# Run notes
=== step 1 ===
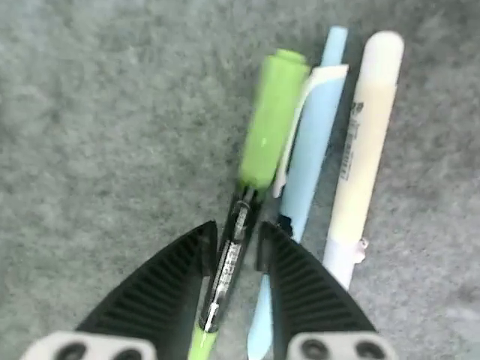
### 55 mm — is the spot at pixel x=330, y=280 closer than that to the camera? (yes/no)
No

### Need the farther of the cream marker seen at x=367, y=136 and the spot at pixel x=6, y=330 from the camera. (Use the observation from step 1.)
The spot at pixel x=6, y=330

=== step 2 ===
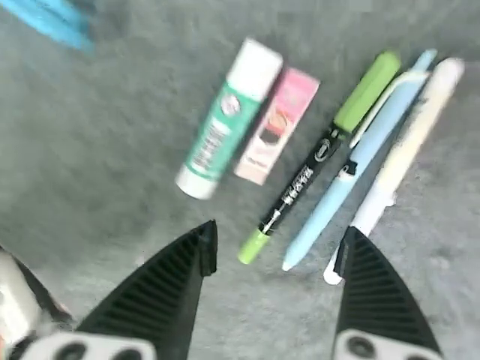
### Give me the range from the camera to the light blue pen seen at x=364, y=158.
183 mm

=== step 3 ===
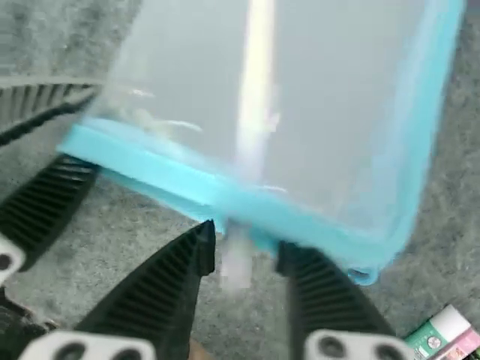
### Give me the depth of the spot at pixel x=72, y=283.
262 mm

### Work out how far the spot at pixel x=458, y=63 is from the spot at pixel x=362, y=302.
203 mm

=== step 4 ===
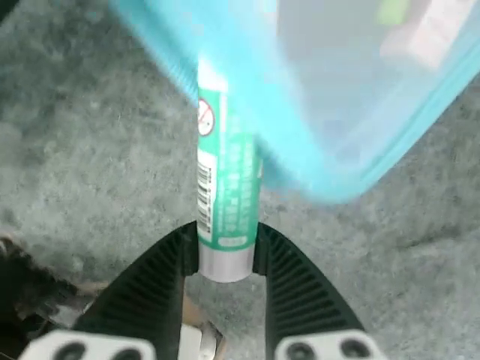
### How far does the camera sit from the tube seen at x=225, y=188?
106 mm

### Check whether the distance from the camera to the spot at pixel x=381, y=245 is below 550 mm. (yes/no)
Yes

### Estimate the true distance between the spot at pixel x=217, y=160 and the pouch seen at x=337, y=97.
103 mm

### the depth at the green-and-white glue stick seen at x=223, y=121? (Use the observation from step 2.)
160 mm

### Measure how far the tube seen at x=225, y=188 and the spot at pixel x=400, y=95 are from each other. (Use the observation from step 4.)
124 mm

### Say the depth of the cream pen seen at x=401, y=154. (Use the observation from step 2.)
182 mm

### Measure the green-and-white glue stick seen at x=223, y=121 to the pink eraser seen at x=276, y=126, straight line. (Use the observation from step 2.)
26 mm

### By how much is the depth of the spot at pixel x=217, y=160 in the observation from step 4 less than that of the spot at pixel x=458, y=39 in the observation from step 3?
116 mm

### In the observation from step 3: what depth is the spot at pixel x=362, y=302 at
91 mm

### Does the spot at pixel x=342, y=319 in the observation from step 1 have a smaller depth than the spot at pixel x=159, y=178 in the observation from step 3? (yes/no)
Yes

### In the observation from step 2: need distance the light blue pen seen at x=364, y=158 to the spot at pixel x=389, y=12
72 mm

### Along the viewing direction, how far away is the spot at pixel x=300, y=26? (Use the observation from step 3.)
192 mm

